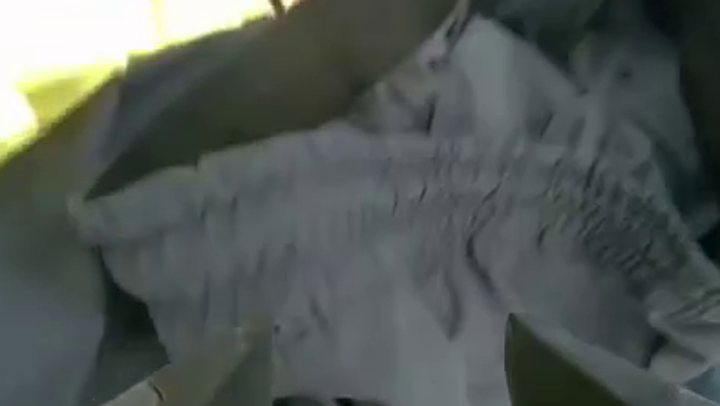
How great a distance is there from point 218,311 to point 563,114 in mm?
176

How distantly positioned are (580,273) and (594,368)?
197 mm

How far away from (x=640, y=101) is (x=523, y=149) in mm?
82

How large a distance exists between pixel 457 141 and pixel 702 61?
0.13 meters

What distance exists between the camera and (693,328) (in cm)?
26.4

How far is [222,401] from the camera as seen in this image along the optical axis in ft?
0.23

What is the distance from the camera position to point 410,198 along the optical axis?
0.24 meters

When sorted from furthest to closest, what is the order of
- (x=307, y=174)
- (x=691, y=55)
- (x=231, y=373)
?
(x=691, y=55) > (x=307, y=174) > (x=231, y=373)

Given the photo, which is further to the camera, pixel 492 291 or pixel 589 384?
pixel 492 291

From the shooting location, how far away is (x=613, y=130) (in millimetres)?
271

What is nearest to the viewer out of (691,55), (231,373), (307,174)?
(231,373)

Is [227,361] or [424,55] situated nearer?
[227,361]

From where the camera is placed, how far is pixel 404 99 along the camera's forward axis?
0.25 meters

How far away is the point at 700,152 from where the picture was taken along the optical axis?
287 mm

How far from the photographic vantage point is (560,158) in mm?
252

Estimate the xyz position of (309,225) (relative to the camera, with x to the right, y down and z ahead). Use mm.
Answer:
(-18, 8, 212)

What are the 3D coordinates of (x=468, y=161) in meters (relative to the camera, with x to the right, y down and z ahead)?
(0.043, -0.016, 0.242)

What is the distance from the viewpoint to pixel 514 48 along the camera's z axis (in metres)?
0.28

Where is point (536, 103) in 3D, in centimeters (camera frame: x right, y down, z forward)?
(7.8, -4.4, 27.1)

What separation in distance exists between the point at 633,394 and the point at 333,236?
0.498ft

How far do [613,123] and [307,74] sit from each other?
0.14 metres

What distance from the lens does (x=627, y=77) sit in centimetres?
29.8
